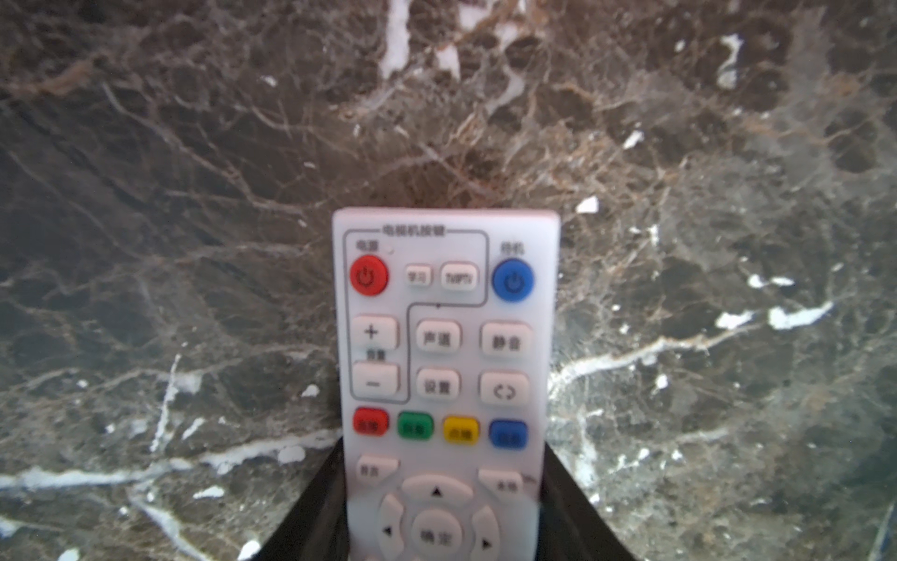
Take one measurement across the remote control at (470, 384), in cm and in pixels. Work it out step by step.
Real size ≈ 4.7 cm
Edges: (340, 384), (546, 384)
Size in the image = 546 - 340 = 206 px
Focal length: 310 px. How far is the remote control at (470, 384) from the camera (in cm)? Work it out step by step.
Distance = focal length · real size / size in the image = 310 · 4.7 / 206 = 7.1 cm
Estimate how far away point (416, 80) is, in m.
0.080
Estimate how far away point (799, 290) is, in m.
0.099
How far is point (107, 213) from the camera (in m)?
0.080
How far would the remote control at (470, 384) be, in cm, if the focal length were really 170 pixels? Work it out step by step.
Distance = focal length · real size / size in the image = 170 · 4.7 / 206 = 3.9 cm
